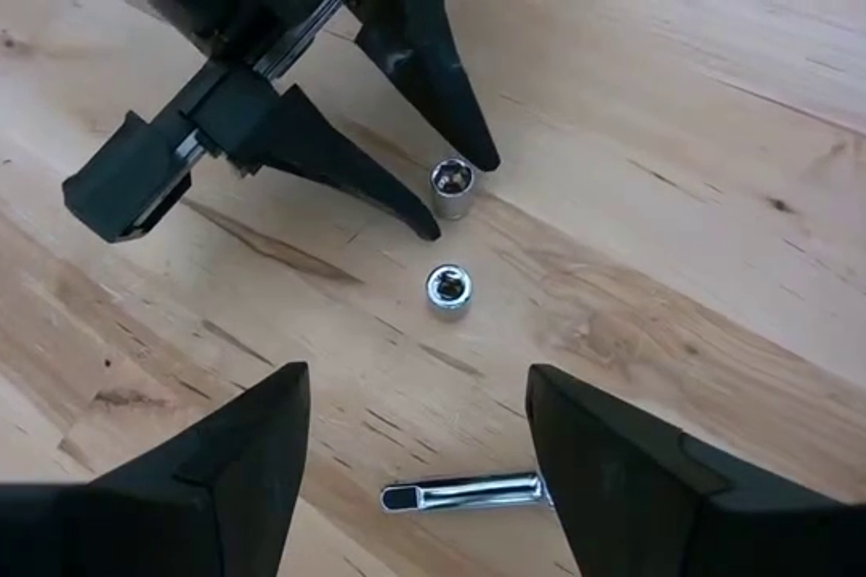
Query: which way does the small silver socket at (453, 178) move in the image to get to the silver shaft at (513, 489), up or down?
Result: down
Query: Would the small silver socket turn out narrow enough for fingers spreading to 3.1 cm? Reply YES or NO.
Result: YES
